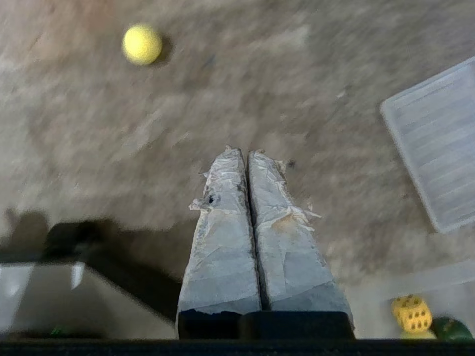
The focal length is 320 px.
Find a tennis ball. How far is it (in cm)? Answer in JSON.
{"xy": [141, 44], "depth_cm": 55.3}
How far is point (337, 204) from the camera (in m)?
0.607
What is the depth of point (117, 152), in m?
0.639
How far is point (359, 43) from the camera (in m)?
0.564
